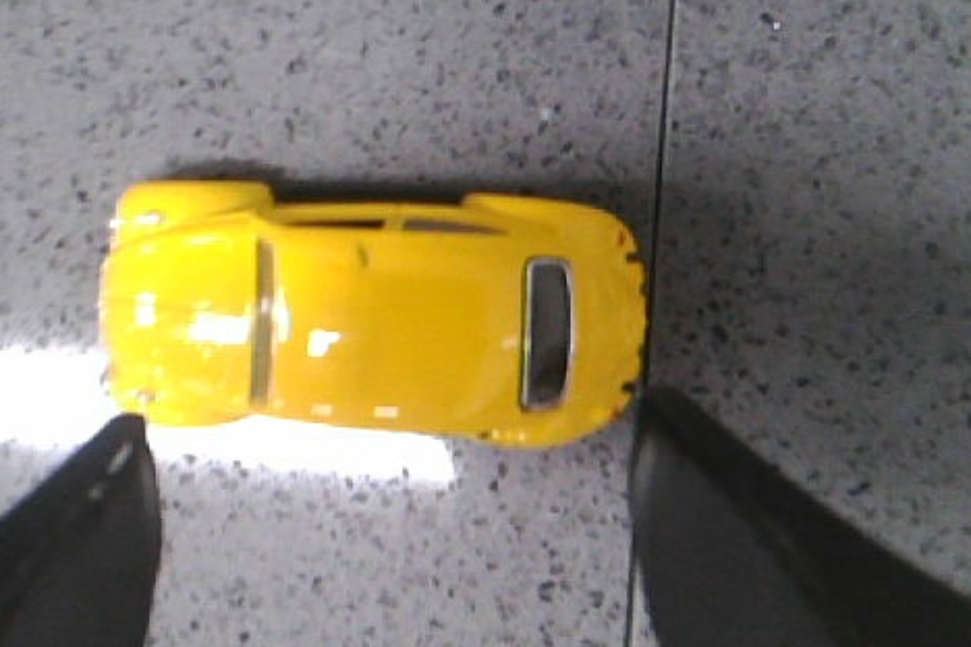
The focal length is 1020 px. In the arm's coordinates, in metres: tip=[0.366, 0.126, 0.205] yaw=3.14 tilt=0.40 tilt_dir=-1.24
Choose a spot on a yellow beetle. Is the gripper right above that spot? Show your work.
Yellow beetle: pixel (482, 316)
Going straight down, the gripper lands at: (455, 391)
Gap right in the image ≈ 0.005 m
Gap up in the image ≈ 0.013 m
Image right, in the arm's axes = (cos(yaw), sin(yaw)) = (cos(3.14), sin(3.14)) = (-1.000, 0.002)
Image up, in the arm's axes = (-sin(yaw), cos(yaw)) = (-0.002, -1.000)
Move = gap right · image right + gap up · image up = 0.005 · (-1.000, 0.002) + 0.013 · (-0.002, -1.000) = (-0.005, -0.013) m
New position = tip + move = (0.366, 0.126) + (-0.005, -0.013) = (0.361, 0.113) m
Distance to move = √((-0.005)² + (-0.013)²) = 0.014 m
Lined up (within 0.02 m)? 0.014 < 0.02, so yes
